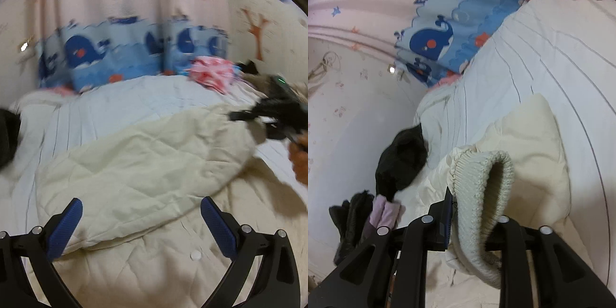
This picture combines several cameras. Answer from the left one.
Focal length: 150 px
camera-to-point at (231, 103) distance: 59 cm.
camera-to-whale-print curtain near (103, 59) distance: 75 cm.
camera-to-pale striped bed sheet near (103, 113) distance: 55 cm.
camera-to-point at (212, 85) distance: 73 cm.
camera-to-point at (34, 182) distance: 27 cm.
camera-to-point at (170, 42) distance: 79 cm.
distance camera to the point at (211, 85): 73 cm.
